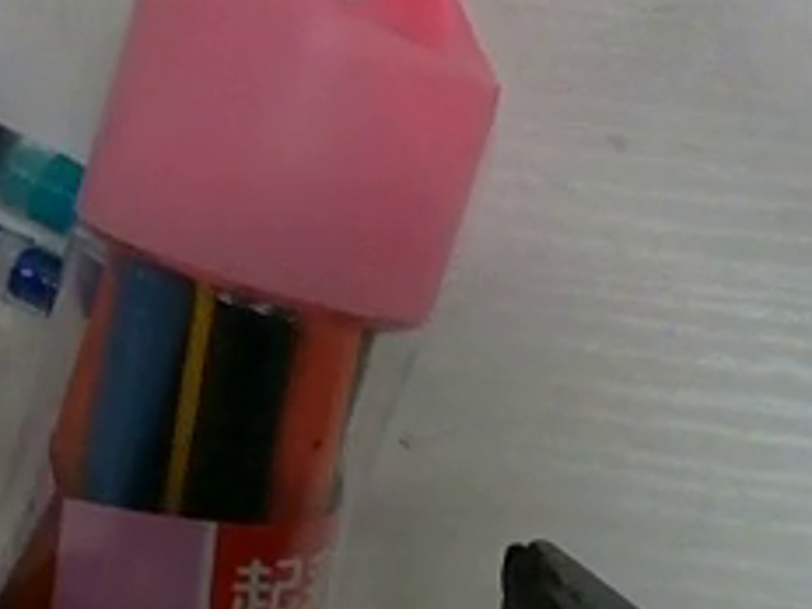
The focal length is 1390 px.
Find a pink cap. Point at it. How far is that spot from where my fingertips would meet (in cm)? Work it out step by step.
Where the fingertips would meet: pixel (231, 577), depth ≈ 14.9 cm
Pink cap: pixel (292, 141), depth ≈ 13.8 cm
Ahead = object depth - fingertip depth = 13.8 - 14.9 = -1.1 cm
Right of the fingertips ≈ 0.6 cm
Down from the fingertips ≈ -4.5 cm
Distance = √(ahead² + right² + down²) = √((-1.1)² + 0.6² + (-4.5)²) = 4.7 cm
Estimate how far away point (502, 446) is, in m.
0.18
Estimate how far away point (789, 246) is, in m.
0.17
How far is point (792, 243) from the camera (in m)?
0.17
